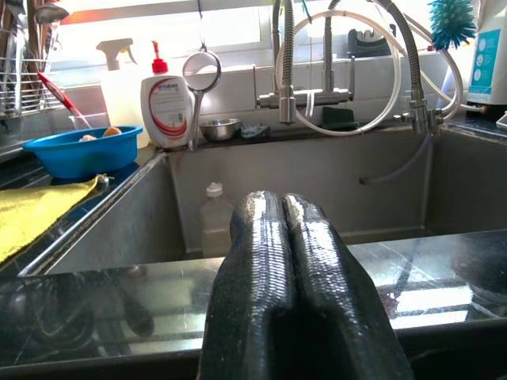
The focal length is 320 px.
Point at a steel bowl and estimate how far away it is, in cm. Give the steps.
Location: (223, 130)
Endpoints: (202, 132), (240, 127)
Apparent span = √((240 − 202)² + (132 − 127)²) = 38 px
Physical span ≈ 7.4 cm
Depth = focal length × physical span / apparent span = 320 × 7.4 / 38 = 62.3 cm
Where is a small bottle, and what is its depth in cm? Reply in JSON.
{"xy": [217, 210], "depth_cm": 58.5}
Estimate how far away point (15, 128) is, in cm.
52.4
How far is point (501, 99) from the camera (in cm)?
53.5
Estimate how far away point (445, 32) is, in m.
0.471
